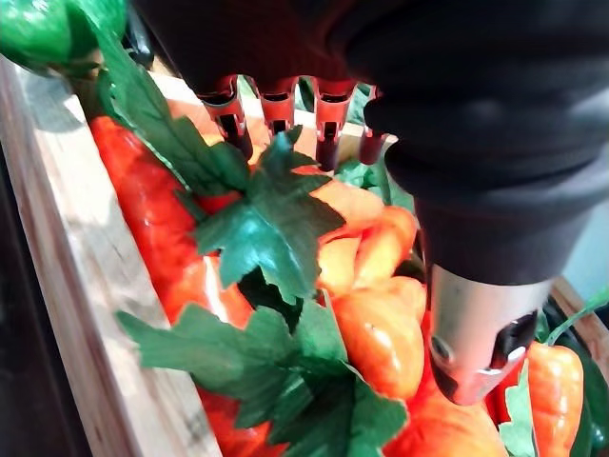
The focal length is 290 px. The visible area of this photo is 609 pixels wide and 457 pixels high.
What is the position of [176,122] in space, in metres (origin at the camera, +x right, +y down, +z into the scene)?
(-0.049, -0.041, 0.102)

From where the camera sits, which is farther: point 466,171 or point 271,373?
point 271,373

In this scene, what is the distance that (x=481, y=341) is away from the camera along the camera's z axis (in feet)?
0.208

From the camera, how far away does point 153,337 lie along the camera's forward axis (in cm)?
7.9

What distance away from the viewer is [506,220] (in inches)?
1.83

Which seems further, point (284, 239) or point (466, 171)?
point (284, 239)

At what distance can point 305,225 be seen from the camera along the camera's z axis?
10.4 centimetres

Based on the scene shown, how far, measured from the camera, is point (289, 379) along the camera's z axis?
7.1cm

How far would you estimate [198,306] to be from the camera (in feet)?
0.265

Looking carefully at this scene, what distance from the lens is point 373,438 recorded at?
0.206 feet

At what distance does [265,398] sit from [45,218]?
96 millimetres

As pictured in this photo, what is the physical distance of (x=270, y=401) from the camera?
70 millimetres

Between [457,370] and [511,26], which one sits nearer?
[511,26]

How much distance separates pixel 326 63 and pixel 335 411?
3.23 inches

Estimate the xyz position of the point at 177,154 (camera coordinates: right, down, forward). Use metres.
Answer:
(-0.049, -0.030, 0.103)

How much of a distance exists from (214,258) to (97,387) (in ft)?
0.161

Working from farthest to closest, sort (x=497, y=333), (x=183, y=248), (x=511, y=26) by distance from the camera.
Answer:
(x=183, y=248)
(x=497, y=333)
(x=511, y=26)

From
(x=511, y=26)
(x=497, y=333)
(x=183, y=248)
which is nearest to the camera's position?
(x=511, y=26)

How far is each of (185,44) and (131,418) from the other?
3.54 inches

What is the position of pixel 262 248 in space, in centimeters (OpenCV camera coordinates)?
(-1.7, 0.4, 9.7)

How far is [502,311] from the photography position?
0.058m

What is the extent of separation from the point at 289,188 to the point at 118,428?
8.6 centimetres

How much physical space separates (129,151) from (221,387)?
0.266 ft
